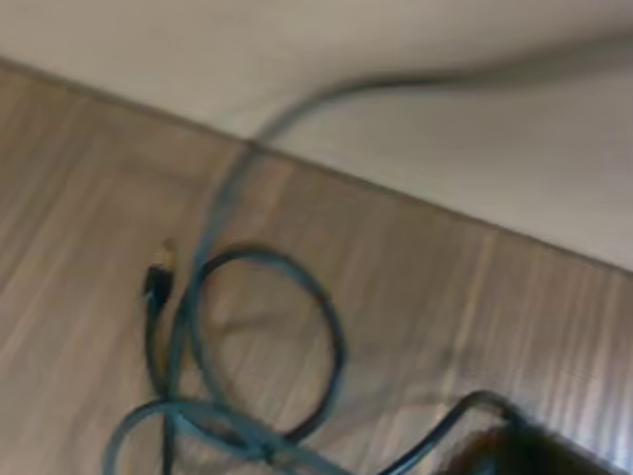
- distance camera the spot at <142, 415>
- 0.353 m
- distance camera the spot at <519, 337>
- 0.390 m
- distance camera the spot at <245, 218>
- 0.402 m
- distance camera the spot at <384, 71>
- 0.324 m
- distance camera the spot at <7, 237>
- 0.383 m
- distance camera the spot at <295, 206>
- 0.408 m
